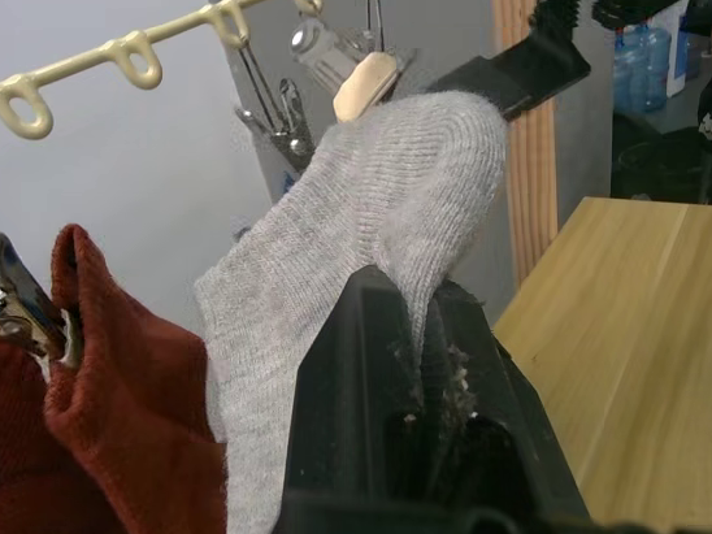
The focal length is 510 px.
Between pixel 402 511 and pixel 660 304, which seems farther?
pixel 660 304

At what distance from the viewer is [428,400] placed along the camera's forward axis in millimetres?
70

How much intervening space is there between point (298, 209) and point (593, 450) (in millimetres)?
280

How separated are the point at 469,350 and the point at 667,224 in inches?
20.14

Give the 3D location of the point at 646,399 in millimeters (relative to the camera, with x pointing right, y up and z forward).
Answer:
(194, -89, 341)

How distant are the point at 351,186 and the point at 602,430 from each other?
288mm

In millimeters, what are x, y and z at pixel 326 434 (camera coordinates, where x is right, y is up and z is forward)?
(-4, -20, 62)

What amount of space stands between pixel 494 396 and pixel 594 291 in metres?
0.432

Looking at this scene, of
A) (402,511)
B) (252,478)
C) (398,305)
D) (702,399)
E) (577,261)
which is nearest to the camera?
(402,511)

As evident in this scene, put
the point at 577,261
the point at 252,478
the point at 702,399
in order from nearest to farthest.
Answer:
the point at 252,478
the point at 702,399
the point at 577,261

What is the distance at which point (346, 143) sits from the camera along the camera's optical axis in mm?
135

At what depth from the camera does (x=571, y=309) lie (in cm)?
44.3

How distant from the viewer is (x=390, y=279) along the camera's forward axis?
0.281 ft

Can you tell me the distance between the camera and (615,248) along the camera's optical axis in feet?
1.615

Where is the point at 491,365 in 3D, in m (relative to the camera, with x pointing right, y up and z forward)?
(0.019, -0.014, 0.070)

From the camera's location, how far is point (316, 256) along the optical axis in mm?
129

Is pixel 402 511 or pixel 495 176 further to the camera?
pixel 495 176

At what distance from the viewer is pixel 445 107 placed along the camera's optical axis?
0.106m

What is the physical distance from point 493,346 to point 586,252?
1.571 feet

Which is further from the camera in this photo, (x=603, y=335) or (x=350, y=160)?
(x=603, y=335)

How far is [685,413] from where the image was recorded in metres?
0.324

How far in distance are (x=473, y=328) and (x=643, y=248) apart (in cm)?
47.6

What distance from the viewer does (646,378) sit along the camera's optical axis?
1.165 ft
